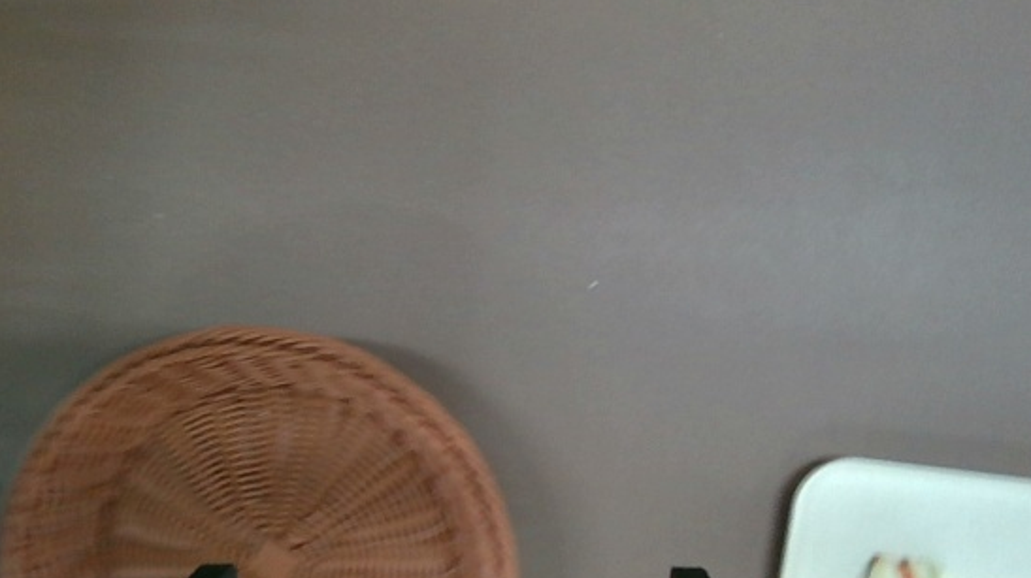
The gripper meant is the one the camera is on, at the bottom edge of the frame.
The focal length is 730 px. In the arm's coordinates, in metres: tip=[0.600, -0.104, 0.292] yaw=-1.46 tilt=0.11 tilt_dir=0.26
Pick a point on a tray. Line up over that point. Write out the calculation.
Tray: at (1016, 539)
Spot straight below the gripper: (499, 398)
Error right in the image ~ 0.320 m
Error up in the image ~ -0.092 m
Image right, in the arm's axes = (cos(yaw), sin(yaw)) = (cos(-1.46), sin(-1.46)) = (0.111, -0.994)
Image up, in the arm's axes = (-sin(yaw), cos(yaw)) = (0.994, 0.111)
Move = error right * image right + error up * image up = 0.320 * (0.111, -0.994) + (-0.092) * (0.994, 0.111) = (-0.056, -0.328) m
New position = tip + move = (0.600, -0.104) + (-0.056, -0.328) = (0.544, -0.432) m
Distance to move = sqrt((-0.056)**2 + (-0.328)**2) = 0.333 m
Lined up before moving (within 0.02 m)? 0.333 >= 0.02, so no
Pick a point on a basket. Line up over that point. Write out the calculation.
Basket: at (264, 520)
Spot straight below the gripper: (499, 398)
Error right in the image ~ -0.143 m
Error up in the image ~ -0.071 m
Image right, in the arm's axes = (cos(yaw), sin(yaw)) = (cos(-1.46), sin(-1.46)) = (0.111, -0.994)
Image up, in the arm's axes = (-sin(yaw), cos(yaw)) = (0.994, 0.111)
Move = error right * image right + error up * image up = -0.143 * (0.111, -0.994) + (-0.071) * (0.994, 0.111) = (-0.086, 0.134) m
New position = tip + move = (0.600, -0.104) + (-0.086, 0.134) = (0.514, 0.030) m
Distance to move = sqrt((-0.086)**2 + 0.134**2) = 0.159 m
Lined up before moving (within 0.02 m)? 0.159 >= 0.02, so no
